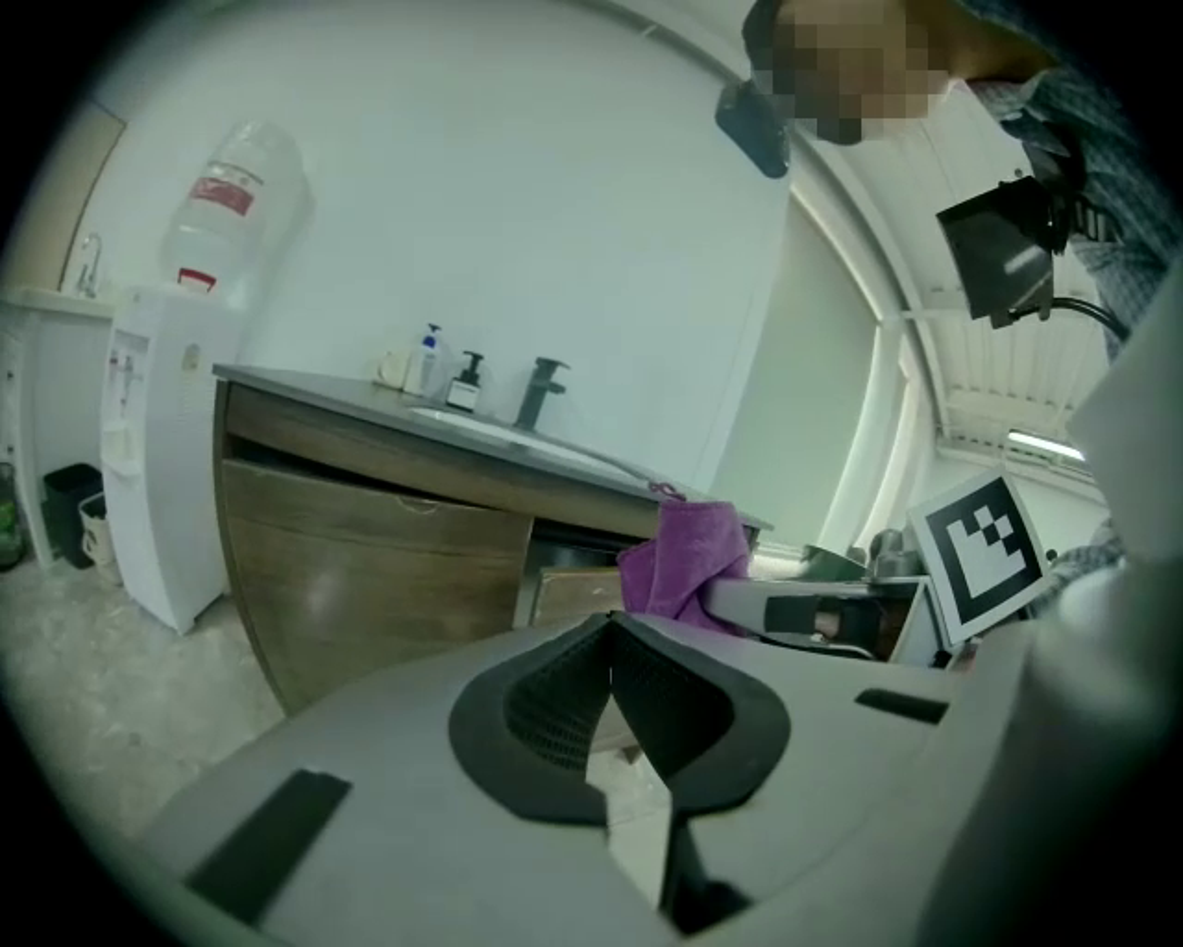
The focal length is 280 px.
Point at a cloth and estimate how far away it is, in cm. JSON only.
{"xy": [688, 555], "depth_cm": 16.9}
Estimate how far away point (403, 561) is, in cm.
26.4
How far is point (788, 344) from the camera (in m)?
1.19
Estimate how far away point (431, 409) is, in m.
0.49
